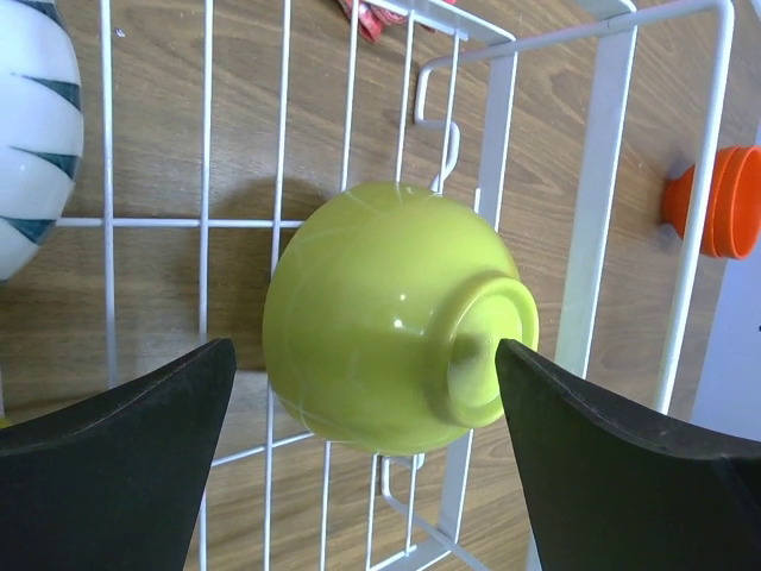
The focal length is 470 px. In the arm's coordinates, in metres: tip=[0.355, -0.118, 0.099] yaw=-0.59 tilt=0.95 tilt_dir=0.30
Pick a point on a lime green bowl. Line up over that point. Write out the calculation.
Lime green bowl: pixel (397, 292)
Spot straight below the gripper: (363, 349)
Offset right in the picture ≈ 0.005 m
Offset up in the picture ≈ 0.020 m
Picture right, in the arm's axes = (cos(yaw), sin(yaw)) = (cos(-0.59), sin(-0.59)) = (0.831, -0.556)
Picture up, in the arm's axes = (-sin(yaw), cos(yaw)) = (0.556, 0.831)
Move = offset right · picture right + offset up · picture up = 0.005 · (0.831, -0.556) + 0.020 · (0.556, 0.831) = (0.015, 0.014) m
New position = tip + move = (0.355, -0.118) + (0.015, 0.014) = (0.370, -0.104) m
Distance to move = √(0.015² + 0.014²) = 0.021 m
Lined up to begin with (within 0.02 m)? 0.021 ≥ 0.02, so no
